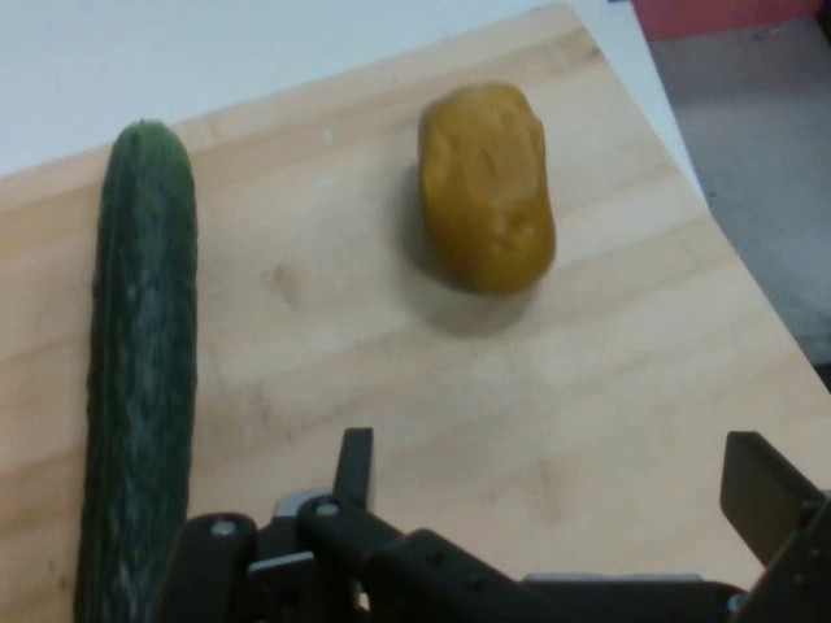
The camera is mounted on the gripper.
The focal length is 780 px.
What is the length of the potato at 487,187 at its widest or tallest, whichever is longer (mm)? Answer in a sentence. The length of the potato at 487,187 is about 92 mm.
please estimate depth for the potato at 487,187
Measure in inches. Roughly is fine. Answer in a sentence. The potato at 487,187 lies at roughly 12 in from the camera.
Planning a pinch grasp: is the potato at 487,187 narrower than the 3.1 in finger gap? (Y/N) Y
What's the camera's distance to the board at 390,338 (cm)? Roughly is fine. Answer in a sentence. The distance from the camera to the board at 390,338 is 33 cm.
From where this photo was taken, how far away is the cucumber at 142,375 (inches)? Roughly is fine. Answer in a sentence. In camera coordinates, the cucumber at 142,375 has a depth of 11 in.
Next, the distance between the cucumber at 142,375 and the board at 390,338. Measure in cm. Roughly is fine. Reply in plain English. Straight-line distance, the cucumber at 142,375 to the board at 390,338: 10 cm.
